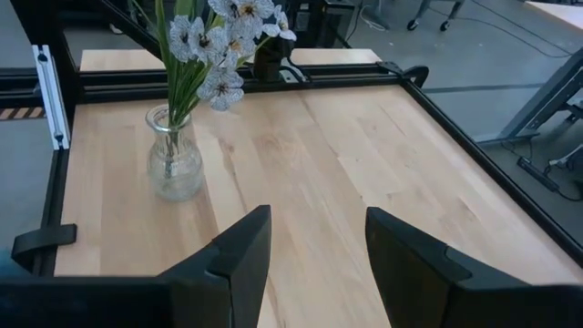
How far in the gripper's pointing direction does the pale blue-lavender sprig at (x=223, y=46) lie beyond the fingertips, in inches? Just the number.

5.6

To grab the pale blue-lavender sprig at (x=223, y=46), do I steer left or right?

left

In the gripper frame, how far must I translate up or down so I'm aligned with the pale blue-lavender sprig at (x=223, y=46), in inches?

up: 2.4

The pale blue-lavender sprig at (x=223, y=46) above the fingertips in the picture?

yes

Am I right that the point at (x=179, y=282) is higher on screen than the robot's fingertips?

no

